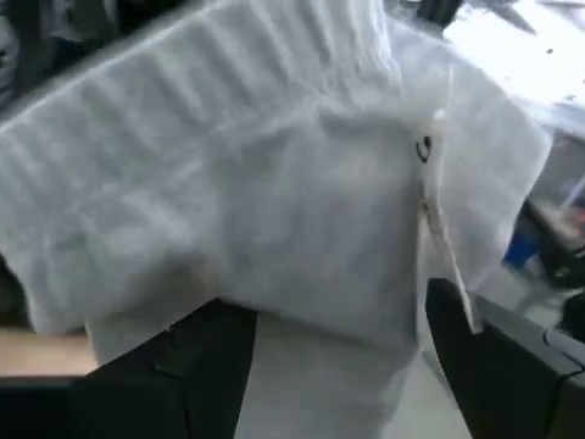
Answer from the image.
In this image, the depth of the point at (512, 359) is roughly sixty-seven millimetres.
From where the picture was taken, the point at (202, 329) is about seventy-five millimetres away.
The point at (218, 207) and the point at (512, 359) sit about sixty-six millimetres from each other.
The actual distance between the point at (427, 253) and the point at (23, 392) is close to eighty-eight millimetres.
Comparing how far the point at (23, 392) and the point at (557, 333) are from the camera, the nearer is the point at (23, 392).
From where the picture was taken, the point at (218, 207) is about ninety-one millimetres away.
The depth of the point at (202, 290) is ninety-five millimetres.
